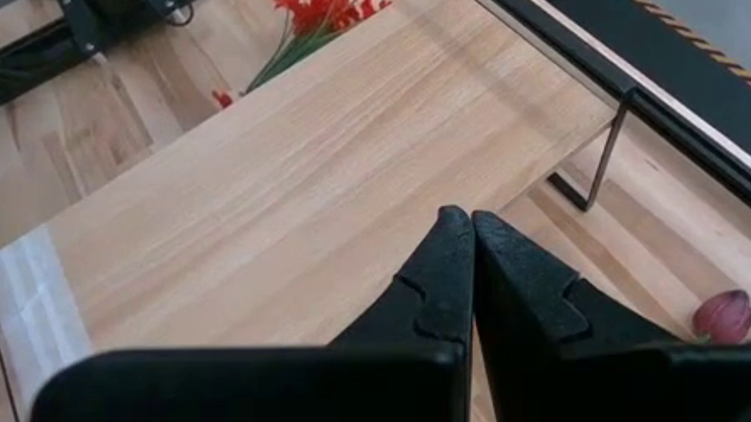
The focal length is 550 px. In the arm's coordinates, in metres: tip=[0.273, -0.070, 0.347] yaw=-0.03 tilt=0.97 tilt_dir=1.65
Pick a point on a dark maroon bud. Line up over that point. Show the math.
Dark maroon bud: pixel (723, 318)
Spot straight below the gripper: (514, 399)
Error right in the image ≈ 0.159 m
Error up in the image ≈ 0.071 m
Image right, in the arm's axes = (cos(yaw), sin(yaw)) = (cos(-0.03), sin(-0.03)) = (1.000, -0.030)
Image up, in the arm's axes = (-sin(yaw), cos(yaw)) = (0.030, 1.000)
Move = error right · image right + error up · image up = 0.159 · (1.000, -0.030) + 0.071 · (0.030, 1.000) = (0.161, 0.066) m
Goal = tip + move = (0.273, -0.070) + (0.161, 0.066) = (0.434, -0.004) m
Distance to move = √(0.161² + 0.066²) = 0.174 m
Already lined up (within 0.02 m)? 0.174 ≥ 0.02, so no
